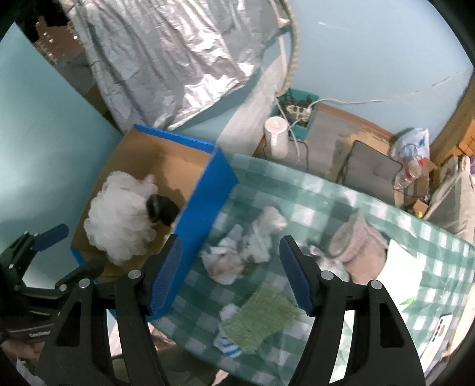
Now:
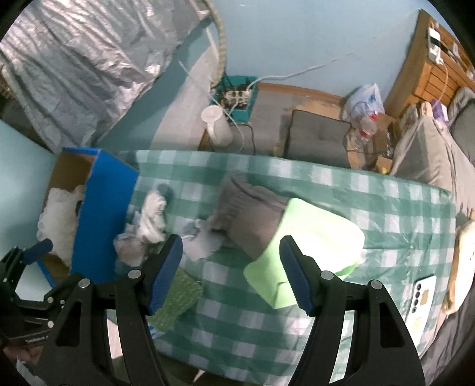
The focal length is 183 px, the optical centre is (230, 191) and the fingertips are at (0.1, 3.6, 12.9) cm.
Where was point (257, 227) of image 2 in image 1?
[373, 262]
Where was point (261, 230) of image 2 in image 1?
[374, 265]
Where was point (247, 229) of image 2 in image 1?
[365, 264]
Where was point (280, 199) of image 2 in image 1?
[382, 237]
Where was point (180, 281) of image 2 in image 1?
[277, 304]
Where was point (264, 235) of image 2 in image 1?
[375, 269]
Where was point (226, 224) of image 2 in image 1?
[351, 258]
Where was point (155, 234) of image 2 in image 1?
[263, 254]
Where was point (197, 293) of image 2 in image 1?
[294, 316]
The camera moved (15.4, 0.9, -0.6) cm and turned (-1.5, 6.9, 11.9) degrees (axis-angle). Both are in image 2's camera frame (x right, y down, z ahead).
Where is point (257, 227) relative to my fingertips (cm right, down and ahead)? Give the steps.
Same point in image 1: (373, 262)
Lens distortion: too large to triangulate
Depth ≈ 20.6 cm
Right of the camera ≈ 3.2 cm
Down from the camera ≈ 4.1 cm
From the fingertips = (right, down, depth) − fingertips = (3.2, 4.1, 20.6) − (0.1, 3.6, 12.9) = (3.1, 0.5, 7.7) cm
Between the fingers? no
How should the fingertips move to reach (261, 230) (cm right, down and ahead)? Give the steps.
Same point in image 1: (374, 265)
Lens distortion: too large to triangulate
Depth ≈ 20.4 cm
Right of the camera ≈ 3.6 cm
Down from the camera ≈ 4.5 cm
From the fingertips = (right, down, depth) − fingertips = (3.6, 4.5, 20.4) − (0.1, 3.6, 12.9) = (3.5, 0.9, 7.5) cm
Between the fingers? no
